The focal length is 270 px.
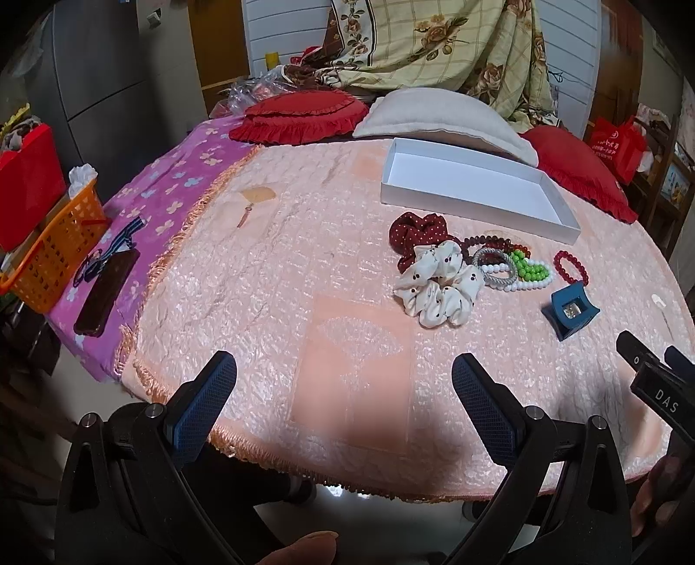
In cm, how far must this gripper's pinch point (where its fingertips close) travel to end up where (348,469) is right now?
10.9

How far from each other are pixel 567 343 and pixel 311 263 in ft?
1.015

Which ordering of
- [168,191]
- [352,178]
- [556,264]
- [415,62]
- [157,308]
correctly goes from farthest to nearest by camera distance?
1. [415,62]
2. [168,191]
3. [352,178]
4. [556,264]
5. [157,308]

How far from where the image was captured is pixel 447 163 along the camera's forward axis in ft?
1.517

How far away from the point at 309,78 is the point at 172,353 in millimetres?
1043

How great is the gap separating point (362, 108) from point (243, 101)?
0.519 metres

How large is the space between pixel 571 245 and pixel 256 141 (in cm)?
69.8

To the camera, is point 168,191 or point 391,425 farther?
point 168,191

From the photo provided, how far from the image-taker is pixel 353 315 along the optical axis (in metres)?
0.255

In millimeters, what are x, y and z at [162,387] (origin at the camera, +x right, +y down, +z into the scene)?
(-172, 97, 198)

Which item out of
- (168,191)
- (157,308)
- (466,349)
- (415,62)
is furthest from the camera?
(415,62)

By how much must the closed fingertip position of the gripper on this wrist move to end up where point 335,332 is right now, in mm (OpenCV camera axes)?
(-7, 9, 113)

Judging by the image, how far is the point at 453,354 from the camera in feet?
0.731

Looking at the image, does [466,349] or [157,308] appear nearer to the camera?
[466,349]

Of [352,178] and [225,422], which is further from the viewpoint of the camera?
[352,178]

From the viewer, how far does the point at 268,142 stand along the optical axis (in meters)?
0.560

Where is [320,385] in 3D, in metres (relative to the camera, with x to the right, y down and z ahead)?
(-0.019, 0.083, 0.210)

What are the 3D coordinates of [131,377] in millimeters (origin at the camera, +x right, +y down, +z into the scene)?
(-229, 100, 209)

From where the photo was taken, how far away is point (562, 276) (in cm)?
27.4

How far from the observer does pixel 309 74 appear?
0.823m

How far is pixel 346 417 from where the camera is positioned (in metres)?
0.193

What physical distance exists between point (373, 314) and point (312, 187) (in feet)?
0.830

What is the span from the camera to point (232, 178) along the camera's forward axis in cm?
45.8

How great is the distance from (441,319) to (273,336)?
156 mm

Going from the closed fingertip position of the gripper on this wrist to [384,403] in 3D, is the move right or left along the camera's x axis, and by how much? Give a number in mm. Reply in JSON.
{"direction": "right", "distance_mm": 33}

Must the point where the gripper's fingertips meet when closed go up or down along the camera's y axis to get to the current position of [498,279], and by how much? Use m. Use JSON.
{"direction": "up", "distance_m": 0.041}

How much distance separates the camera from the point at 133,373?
0.212 metres
